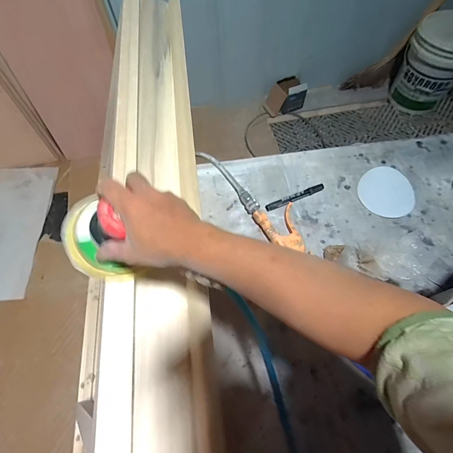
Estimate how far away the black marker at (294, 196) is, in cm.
60.8
